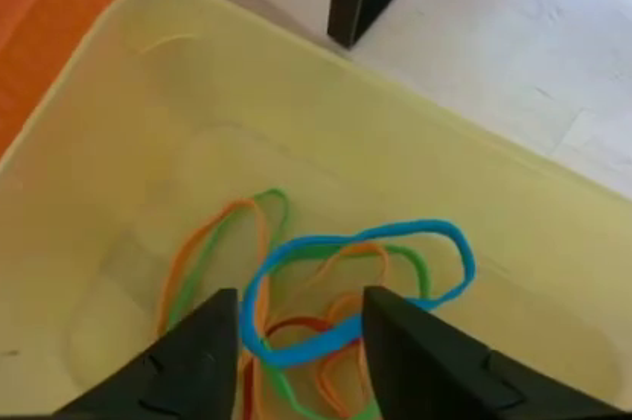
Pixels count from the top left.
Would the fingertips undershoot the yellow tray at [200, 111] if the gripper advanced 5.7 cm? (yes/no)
yes
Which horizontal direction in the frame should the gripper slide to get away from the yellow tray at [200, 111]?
right
